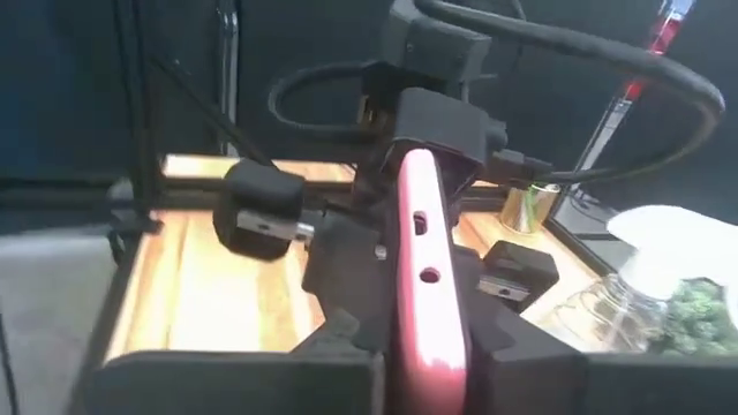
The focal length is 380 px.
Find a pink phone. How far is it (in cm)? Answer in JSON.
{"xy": [431, 330], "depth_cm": 6.7}
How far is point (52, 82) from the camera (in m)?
0.481
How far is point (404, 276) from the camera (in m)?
0.079
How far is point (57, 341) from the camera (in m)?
0.355
